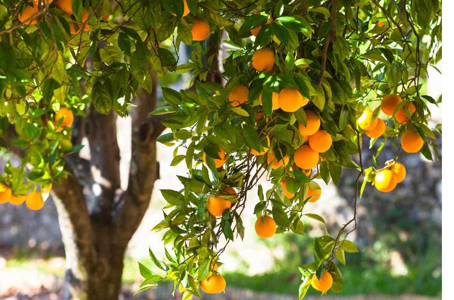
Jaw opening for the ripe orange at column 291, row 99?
0.07 meters
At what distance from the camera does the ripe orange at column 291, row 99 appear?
1.88 meters
